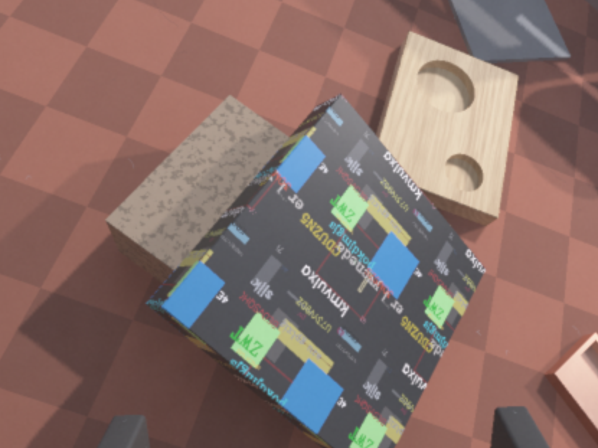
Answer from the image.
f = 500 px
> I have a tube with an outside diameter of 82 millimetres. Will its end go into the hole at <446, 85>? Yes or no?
no
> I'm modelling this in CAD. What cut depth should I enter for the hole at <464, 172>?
7 millimetres
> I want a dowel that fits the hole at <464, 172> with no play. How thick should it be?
30 millimetres
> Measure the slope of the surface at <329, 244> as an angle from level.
24°
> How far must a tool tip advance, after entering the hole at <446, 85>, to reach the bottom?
9 millimetres
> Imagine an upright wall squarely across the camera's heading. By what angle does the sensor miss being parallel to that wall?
66°
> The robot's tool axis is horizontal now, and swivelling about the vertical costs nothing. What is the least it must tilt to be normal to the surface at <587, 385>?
90°
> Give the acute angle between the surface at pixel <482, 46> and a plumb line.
90°
